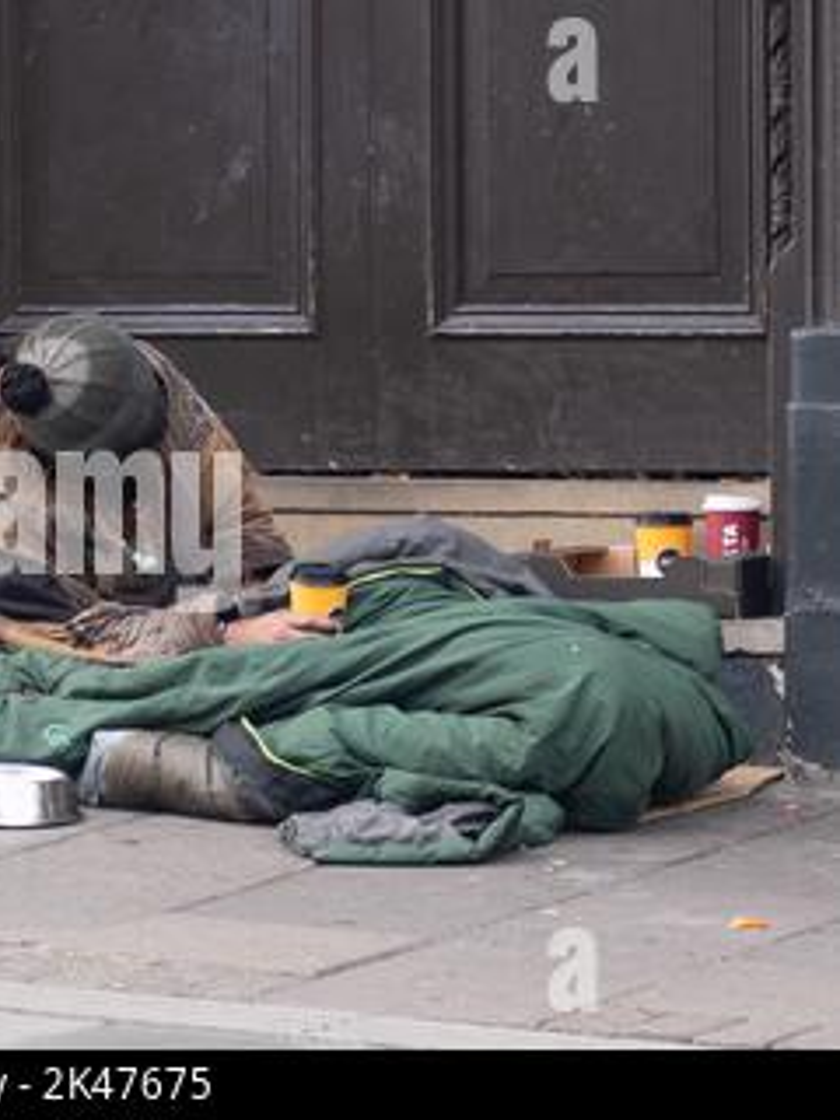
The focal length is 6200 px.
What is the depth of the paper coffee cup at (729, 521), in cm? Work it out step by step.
Edge pixels: (732, 493), (732, 558)
Real size ~ 15.1 cm
Size in the image = 558 - 493 = 65 px
Depth = focal length * real size / size in the image = 6200 * 15.1 / 65 = 1440.3 cm
